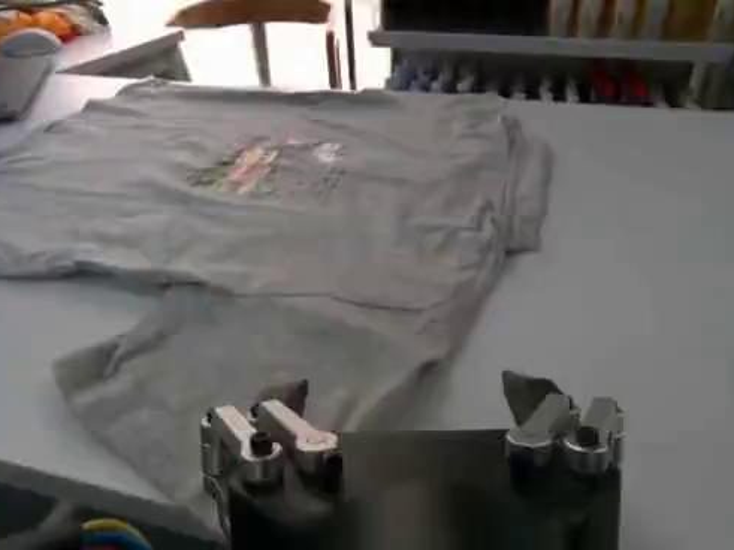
Out of the spot at column 8, row 408 and the spot at column 147, row 153, the one further from the camera is the spot at column 147, row 153.
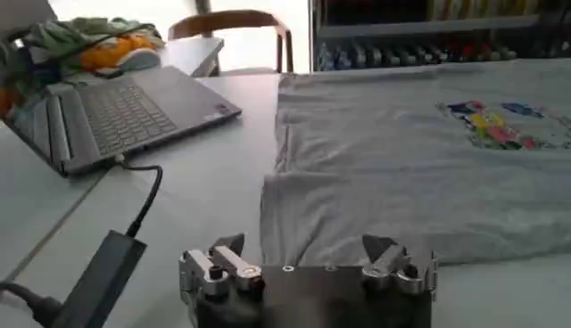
Out of the spot at column 540, row 134 and the spot at column 294, row 248, the one further from the camera is the spot at column 540, row 134.
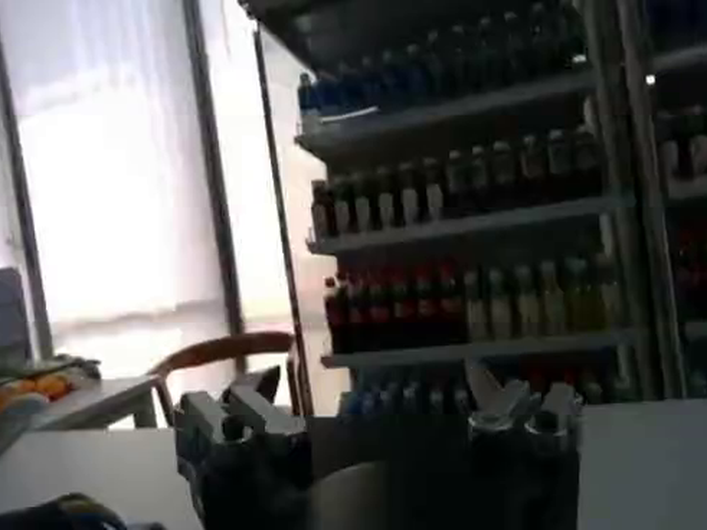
Out of the spot at column 157, row 163 and the spot at column 123, row 391, the one further from the camera is the spot at column 157, row 163.
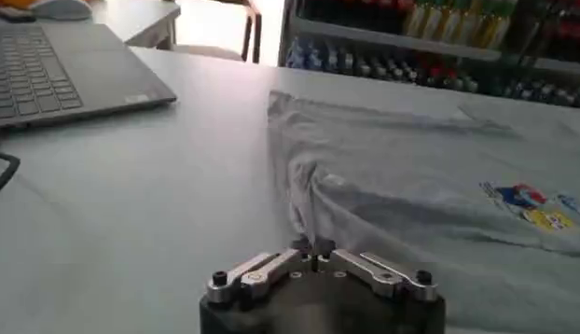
Out of the spot at column 225, row 30 and the spot at column 288, row 181, the one further from the camera is the spot at column 225, row 30.
